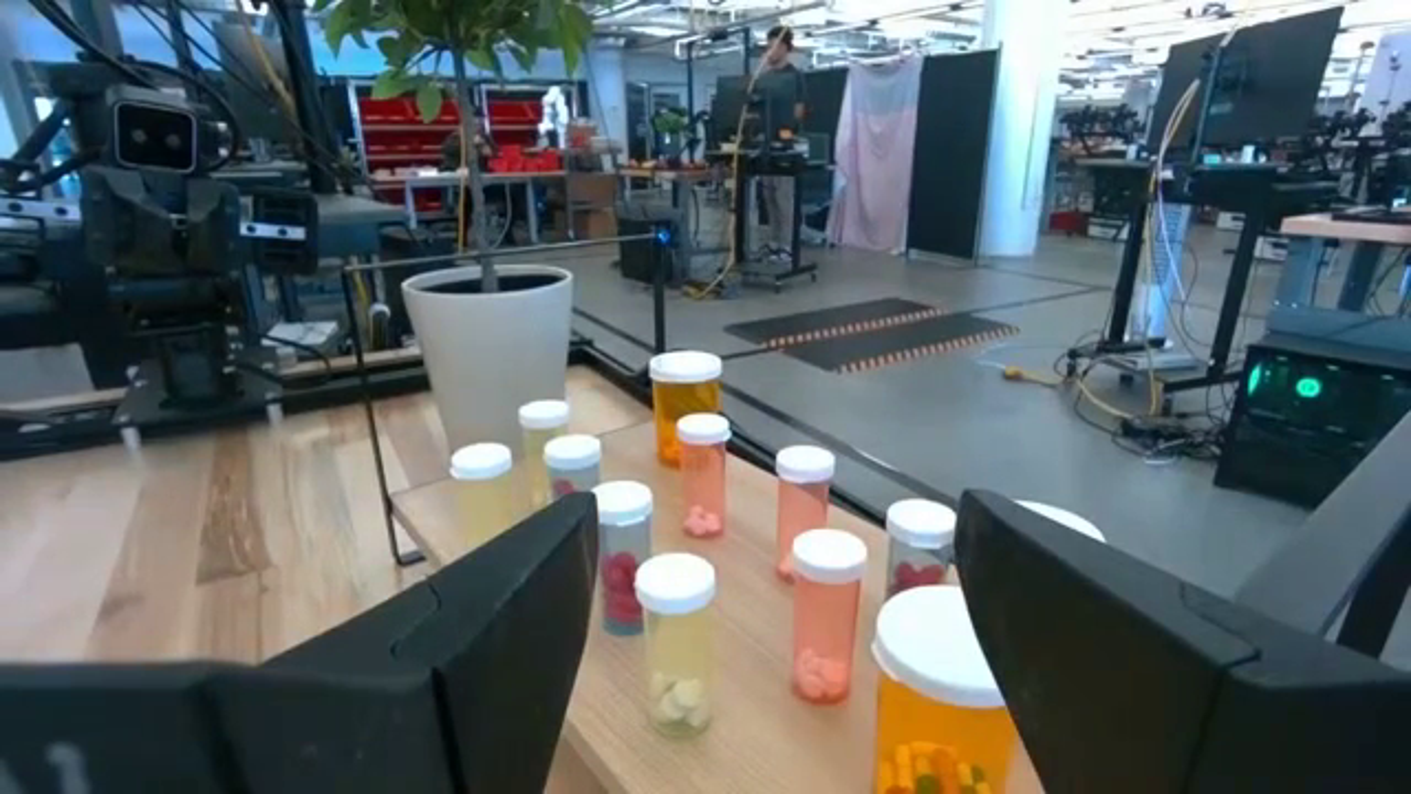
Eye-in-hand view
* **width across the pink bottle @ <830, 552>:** 0.9 inches
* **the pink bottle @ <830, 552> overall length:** 2.5 inches
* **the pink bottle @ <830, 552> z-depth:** 10.0 inches
